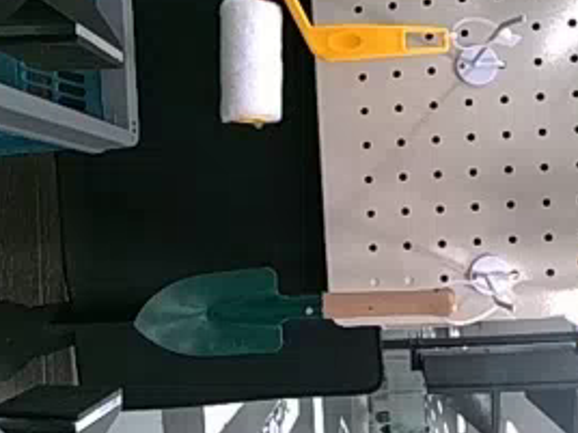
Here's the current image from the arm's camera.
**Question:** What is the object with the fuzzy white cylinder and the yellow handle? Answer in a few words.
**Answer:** A paint roller

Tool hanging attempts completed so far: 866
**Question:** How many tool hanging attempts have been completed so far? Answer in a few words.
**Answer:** 866 attempts

**Question:** Which is the more faraway one, point (264, 218) or point (264, 339)? Format: JSON
**Answer:** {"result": "point (264, 218)"}

**Question:** quick q: the trowel @ (231, 313) under 5.8 inches from the cam? Format: JSON
**Answer:** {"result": false}

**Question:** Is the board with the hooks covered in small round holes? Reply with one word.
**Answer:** Yes

**Question:** Camera-to-point (147, 134) range (inches)? No need to be exact. Format: JSON
**Answer:** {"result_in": 18}

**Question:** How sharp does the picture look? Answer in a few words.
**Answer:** Slightly blurry and low resolution

